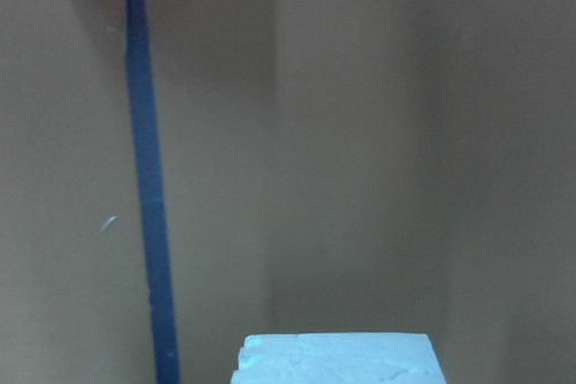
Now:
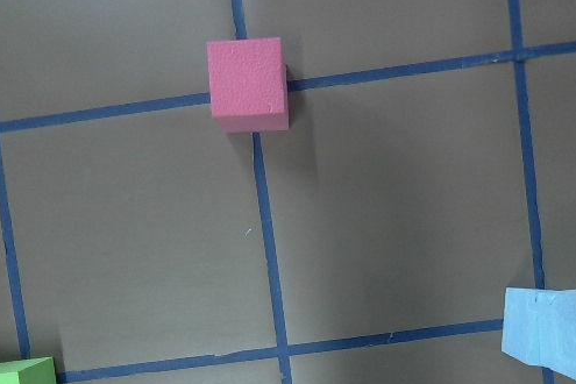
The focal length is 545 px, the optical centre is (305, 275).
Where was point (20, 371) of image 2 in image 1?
out of view
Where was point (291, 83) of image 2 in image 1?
out of view
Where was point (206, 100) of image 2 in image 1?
out of view
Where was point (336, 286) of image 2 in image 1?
out of view
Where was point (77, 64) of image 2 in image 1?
out of view
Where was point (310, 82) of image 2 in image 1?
out of view
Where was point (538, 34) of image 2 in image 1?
out of view
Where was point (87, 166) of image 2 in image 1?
out of view
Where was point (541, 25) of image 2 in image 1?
out of view
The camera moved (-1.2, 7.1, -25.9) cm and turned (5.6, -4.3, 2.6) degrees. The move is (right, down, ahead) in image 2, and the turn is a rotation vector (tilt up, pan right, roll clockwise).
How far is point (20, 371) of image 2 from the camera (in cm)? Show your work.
Match in image 1: out of view, so can't triangulate
Depth ≈ 44.9 cm
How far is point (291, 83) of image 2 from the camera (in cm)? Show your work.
Match in image 1: out of view, so can't triangulate
Depth ≈ 47.8 cm
